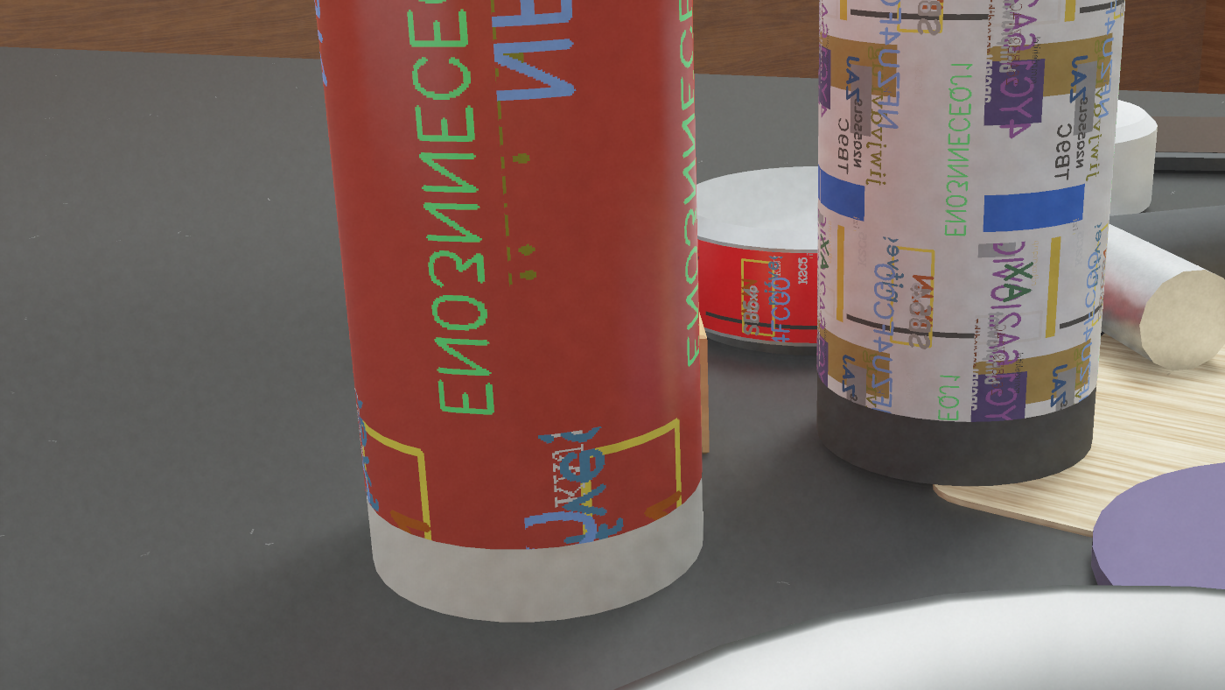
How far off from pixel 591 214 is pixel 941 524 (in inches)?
4.21

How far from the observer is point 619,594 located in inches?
10.95

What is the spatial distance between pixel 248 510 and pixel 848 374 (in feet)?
0.442

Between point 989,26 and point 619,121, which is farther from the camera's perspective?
point 989,26

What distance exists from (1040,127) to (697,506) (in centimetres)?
10.1

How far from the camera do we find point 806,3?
11.438 feet

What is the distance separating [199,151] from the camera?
0.701 metres

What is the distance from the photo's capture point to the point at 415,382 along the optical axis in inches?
10.43

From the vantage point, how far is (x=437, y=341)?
26.0 centimetres

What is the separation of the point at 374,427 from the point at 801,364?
15.3 centimetres

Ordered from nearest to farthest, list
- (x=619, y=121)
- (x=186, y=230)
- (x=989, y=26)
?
(x=619, y=121)
(x=989, y=26)
(x=186, y=230)

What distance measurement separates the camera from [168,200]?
23.94 inches

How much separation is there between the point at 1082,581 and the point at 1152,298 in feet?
0.378

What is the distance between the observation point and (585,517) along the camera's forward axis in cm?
27.0

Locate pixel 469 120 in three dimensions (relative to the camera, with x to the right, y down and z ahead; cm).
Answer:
(-2.4, -3.7, 24.4)

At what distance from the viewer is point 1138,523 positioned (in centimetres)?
29.1

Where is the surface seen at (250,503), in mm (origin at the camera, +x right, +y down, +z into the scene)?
(-80, 35, 329)

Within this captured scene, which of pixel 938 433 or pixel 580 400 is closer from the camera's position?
pixel 580 400

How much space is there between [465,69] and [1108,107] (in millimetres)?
140

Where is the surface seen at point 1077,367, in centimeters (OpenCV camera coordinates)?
(10.0, 0.5, 31.8)

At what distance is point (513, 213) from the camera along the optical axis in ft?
0.818

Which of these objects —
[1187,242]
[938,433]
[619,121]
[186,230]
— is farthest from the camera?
[186,230]

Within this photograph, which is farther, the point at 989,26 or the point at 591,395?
the point at 989,26
